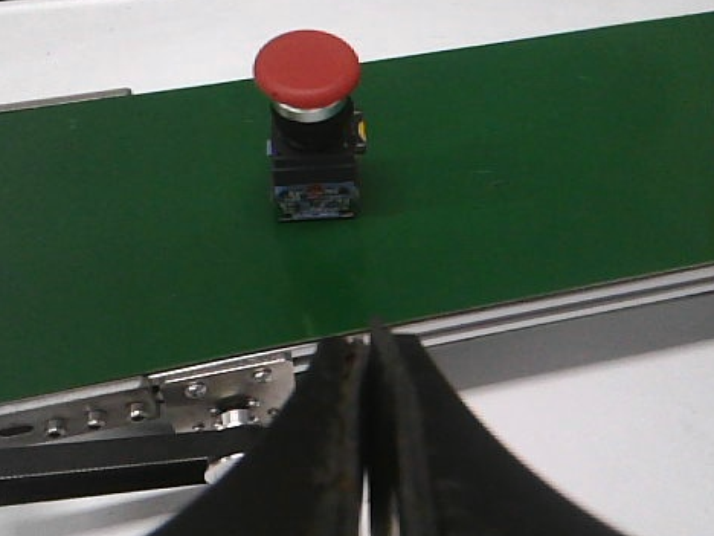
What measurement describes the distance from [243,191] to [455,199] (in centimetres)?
9.2

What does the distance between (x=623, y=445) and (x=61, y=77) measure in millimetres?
380

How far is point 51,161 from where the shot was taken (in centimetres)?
33.3

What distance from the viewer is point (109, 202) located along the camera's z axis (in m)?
0.32

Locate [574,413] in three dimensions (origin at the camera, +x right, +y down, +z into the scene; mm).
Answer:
(98, 65, 344)

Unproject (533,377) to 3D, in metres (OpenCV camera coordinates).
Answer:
(0.082, 0.051, 0.353)

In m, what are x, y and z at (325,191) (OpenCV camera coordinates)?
(-0.013, -0.031, 0.298)

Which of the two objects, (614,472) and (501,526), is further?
(614,472)

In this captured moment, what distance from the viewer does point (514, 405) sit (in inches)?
13.60

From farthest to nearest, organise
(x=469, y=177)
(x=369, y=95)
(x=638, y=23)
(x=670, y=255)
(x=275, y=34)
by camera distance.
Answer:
1. (x=275, y=34)
2. (x=638, y=23)
3. (x=369, y=95)
4. (x=469, y=177)
5. (x=670, y=255)

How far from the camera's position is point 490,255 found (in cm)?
30.6

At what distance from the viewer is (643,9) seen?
50.4 centimetres

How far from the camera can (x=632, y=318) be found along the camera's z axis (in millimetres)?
369

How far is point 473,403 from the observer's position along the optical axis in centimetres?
34.9

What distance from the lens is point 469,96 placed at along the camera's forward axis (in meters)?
0.36

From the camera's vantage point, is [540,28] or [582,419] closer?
[582,419]

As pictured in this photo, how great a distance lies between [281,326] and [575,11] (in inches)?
13.50

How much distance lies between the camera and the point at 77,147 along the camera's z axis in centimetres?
33.8

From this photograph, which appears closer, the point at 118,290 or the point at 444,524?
the point at 444,524

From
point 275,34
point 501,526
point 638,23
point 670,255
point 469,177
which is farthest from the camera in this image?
point 275,34

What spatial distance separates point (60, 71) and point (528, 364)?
333 mm

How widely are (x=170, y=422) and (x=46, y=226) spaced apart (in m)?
0.10

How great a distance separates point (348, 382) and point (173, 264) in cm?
21.3
